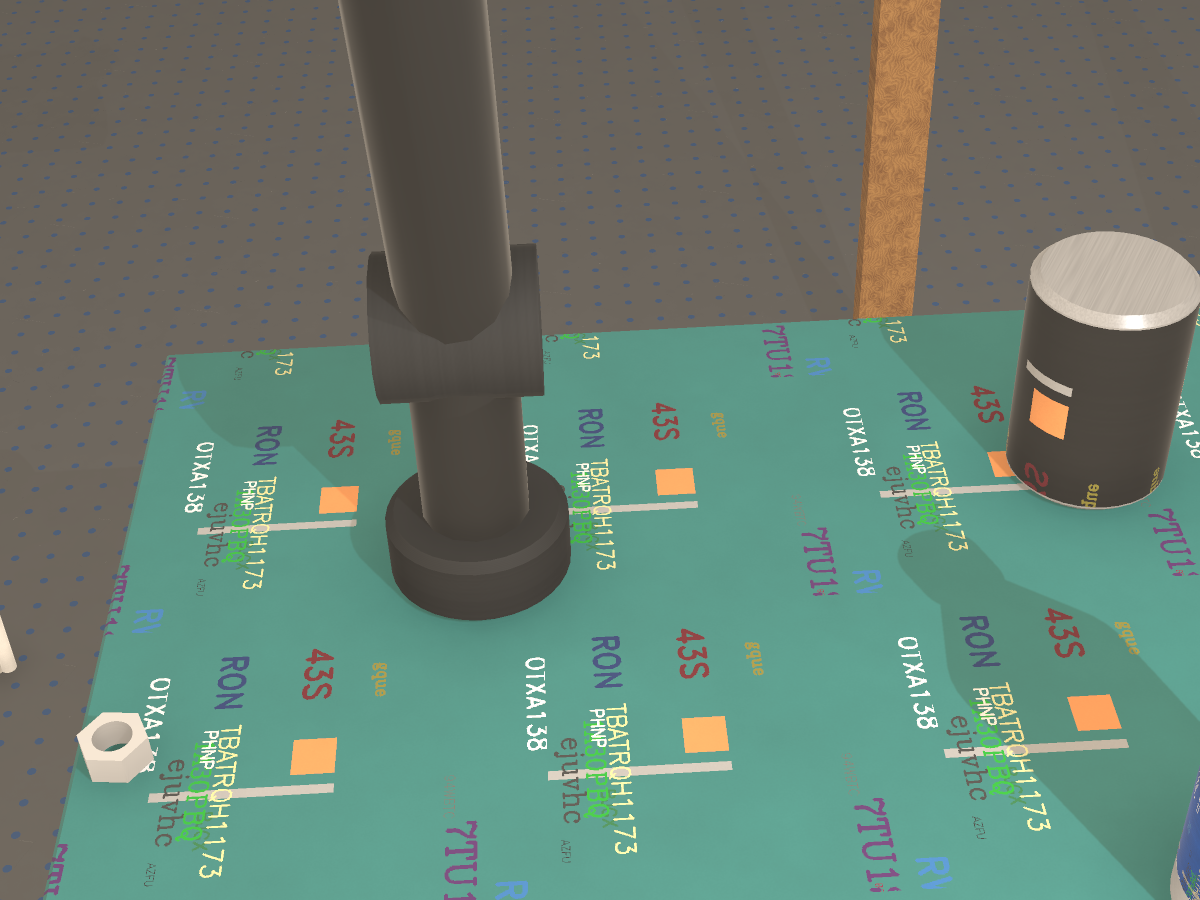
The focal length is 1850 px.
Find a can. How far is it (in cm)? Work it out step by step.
Location: (1101, 368)
Opposite edges: (1083, 508), (1122, 233)
Apparent size = √((1122 − 1083)² + (508 − 233)²) = 278 px
Physical size ≈ 12.6 cm
Depth = focal length × physical size ÷ apparent size = 1850 × 12.6 ÷ 278 = 83.8 cm
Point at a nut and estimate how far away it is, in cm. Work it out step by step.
Location: (109, 736)
Opposite edges: (103, 713), (128, 782)
Apparent size = √((128 − 103)² + (782 − 713)²) = 73 px
Physical size ≈ 3.1 cm
Depth = focal length × physical size ÷ apparent size = 1850 × 3.1 ÷ 73 = 78.6 cm
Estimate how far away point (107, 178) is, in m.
2.647
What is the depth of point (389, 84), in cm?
60.4
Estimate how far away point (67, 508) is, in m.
2.088
